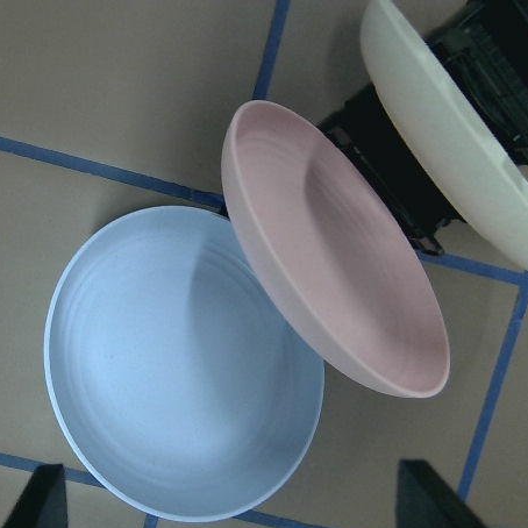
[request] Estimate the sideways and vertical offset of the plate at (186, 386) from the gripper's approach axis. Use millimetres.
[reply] In the gripper frame, pointing the fingers straight at the plate at (186, 386) calls for a shift of 13 millimetres left and 41 millimetres down.
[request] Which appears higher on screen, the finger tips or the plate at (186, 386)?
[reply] In the picture, the plate at (186, 386) appears higher than the finger tips.
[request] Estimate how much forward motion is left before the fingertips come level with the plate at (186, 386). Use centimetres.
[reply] In the gripper's forward direction, the gap from the tips to the plate at (186, 386) measures 21.6 centimetres.
